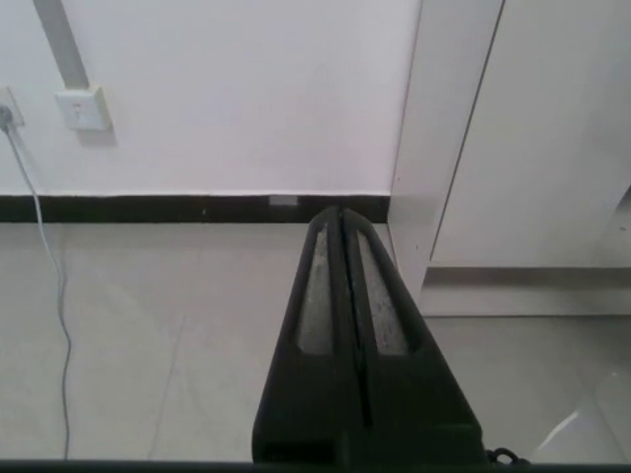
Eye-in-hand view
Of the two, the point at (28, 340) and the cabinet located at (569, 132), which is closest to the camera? the cabinet located at (569, 132)
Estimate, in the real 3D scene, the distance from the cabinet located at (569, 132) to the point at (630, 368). around 43.6 centimeters
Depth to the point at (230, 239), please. around 83.4 centimeters
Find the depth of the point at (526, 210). around 56.7 centimeters
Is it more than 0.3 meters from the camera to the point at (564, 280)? yes
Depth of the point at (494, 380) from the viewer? around 65.9 centimeters
